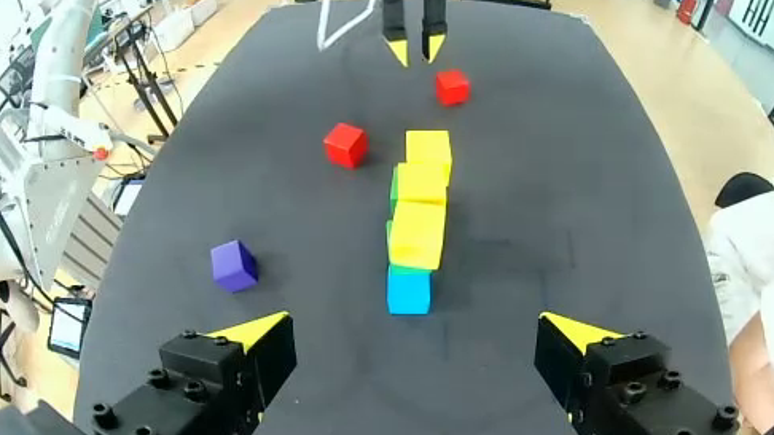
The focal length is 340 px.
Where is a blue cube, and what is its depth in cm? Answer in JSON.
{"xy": [408, 287], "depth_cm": 23.4}
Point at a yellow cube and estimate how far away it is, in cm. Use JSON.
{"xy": [419, 223], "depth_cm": 19.7}
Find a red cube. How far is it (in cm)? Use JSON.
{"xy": [347, 141], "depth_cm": 31.6}
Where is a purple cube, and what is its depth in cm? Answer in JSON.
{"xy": [234, 271], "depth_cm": 23.2}
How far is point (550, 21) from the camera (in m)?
0.56
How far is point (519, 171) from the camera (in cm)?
33.8
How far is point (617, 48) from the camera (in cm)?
210.5
